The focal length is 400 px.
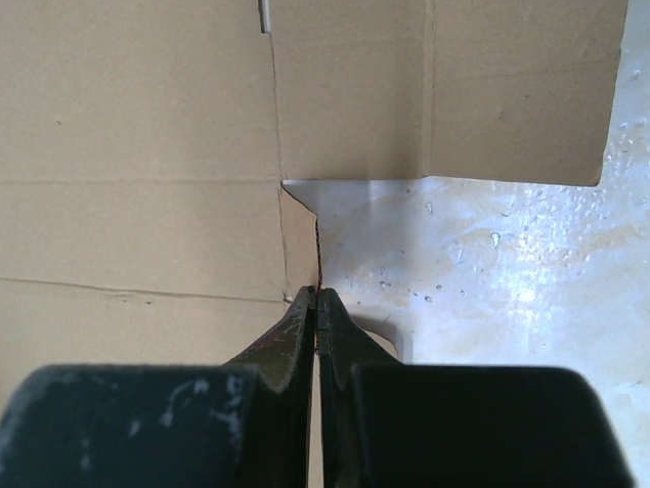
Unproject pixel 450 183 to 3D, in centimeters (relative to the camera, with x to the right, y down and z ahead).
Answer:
(5.1, -2.5, 16.3)

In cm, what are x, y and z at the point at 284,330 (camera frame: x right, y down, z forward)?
(-1.0, 2.2, 10.0)

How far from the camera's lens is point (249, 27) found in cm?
16.4

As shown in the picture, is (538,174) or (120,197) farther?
(120,197)

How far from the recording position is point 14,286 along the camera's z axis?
24.9 cm

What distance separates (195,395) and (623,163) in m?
0.17

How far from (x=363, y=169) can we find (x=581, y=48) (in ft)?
0.28

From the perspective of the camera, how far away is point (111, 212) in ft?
0.69

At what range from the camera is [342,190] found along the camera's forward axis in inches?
6.92

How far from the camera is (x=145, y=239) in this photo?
8.31 inches

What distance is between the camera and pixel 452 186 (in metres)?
0.16

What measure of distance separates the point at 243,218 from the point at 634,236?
163mm

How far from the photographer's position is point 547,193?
0.510 feet

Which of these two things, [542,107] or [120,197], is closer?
[542,107]

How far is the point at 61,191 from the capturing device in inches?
8.49

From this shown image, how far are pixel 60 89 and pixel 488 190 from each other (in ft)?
0.68

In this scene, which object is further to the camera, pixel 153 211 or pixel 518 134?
pixel 153 211

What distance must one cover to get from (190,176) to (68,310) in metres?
0.13

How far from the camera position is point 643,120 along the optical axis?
0.14 m

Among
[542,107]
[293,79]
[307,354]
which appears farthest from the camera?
[293,79]

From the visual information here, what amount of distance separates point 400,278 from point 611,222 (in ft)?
0.28

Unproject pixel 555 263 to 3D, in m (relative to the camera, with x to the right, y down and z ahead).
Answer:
(0.094, 0.008, 0.163)

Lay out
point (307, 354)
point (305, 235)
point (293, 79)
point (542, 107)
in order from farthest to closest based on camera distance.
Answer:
1. point (305, 235)
2. point (293, 79)
3. point (542, 107)
4. point (307, 354)
